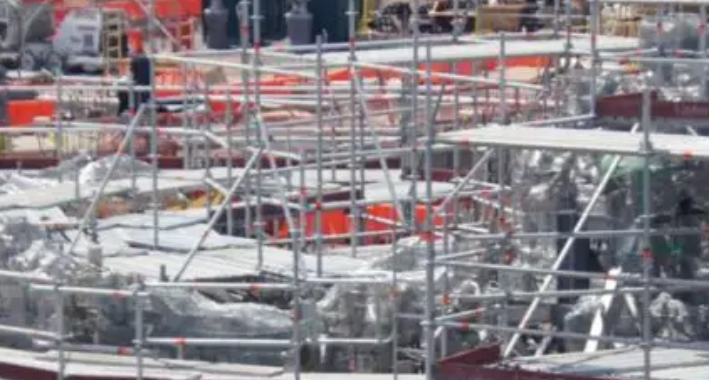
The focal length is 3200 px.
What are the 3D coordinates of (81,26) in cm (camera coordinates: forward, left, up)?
(5783, 490, 294)

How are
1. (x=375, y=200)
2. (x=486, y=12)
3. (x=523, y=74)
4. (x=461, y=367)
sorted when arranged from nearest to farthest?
(x=461, y=367)
(x=375, y=200)
(x=523, y=74)
(x=486, y=12)

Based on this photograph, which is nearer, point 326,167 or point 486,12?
point 326,167

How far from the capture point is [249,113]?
2896 cm

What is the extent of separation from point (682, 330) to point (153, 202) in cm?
775

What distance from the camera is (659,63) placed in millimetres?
22407

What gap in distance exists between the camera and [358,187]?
96.6 ft

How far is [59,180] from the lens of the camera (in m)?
31.9

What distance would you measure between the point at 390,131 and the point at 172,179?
291 cm

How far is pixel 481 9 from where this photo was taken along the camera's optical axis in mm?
50161

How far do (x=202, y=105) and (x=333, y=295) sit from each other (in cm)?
751

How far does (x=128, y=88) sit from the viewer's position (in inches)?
1353

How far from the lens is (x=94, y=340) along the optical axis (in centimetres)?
2584

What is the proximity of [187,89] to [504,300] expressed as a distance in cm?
960

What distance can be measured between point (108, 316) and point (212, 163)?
8672 mm

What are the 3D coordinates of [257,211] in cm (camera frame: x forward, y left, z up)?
(2701, 81, -18)

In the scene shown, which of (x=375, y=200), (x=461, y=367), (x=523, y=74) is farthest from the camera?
(x=523, y=74)

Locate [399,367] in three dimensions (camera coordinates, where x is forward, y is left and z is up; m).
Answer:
(24.77, -0.34, -1.37)

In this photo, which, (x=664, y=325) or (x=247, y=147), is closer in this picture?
(x=664, y=325)

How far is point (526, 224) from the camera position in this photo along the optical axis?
2451cm

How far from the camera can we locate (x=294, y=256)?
24298 mm

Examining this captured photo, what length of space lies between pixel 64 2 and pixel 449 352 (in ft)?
127

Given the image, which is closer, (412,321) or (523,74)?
(412,321)
